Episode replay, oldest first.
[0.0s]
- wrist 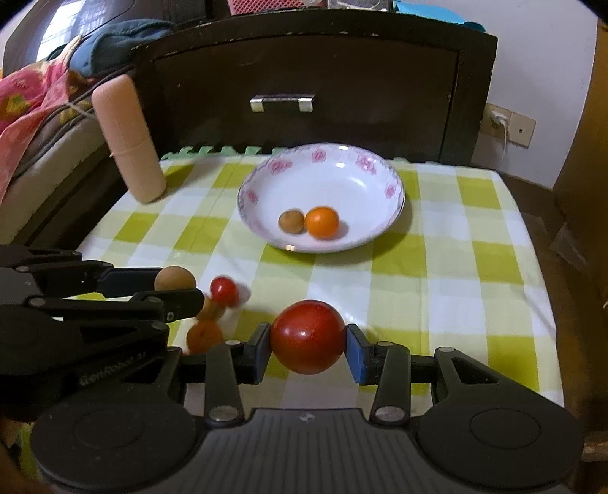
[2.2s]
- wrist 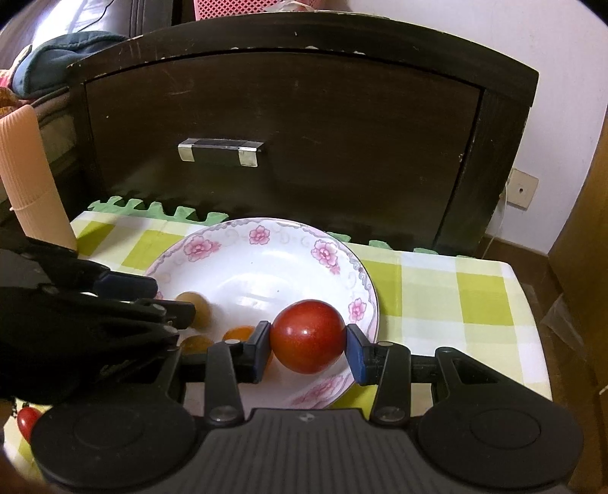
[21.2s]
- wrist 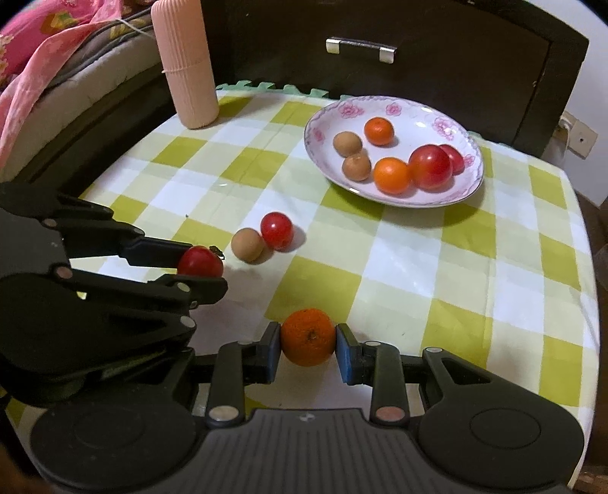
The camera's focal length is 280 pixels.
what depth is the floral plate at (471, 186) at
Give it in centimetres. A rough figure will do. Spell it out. twenty-one centimetres
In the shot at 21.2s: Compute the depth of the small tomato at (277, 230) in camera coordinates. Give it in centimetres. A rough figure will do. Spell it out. twenty-one centimetres
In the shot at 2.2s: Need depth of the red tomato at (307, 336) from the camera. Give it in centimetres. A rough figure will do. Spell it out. twelve centimetres
